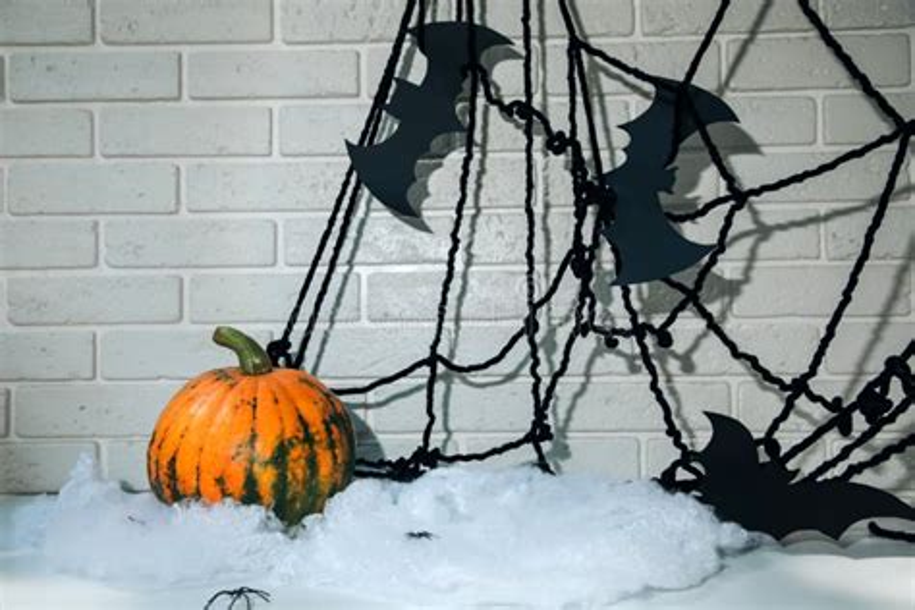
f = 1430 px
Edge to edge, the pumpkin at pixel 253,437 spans 0.21 m.
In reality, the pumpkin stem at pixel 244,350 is 0.03 m wide.
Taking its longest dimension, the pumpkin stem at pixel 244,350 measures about 0.07 m.
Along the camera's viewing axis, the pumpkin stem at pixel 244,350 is 1.54 m out.
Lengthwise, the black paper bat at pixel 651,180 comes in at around 0.22 m.
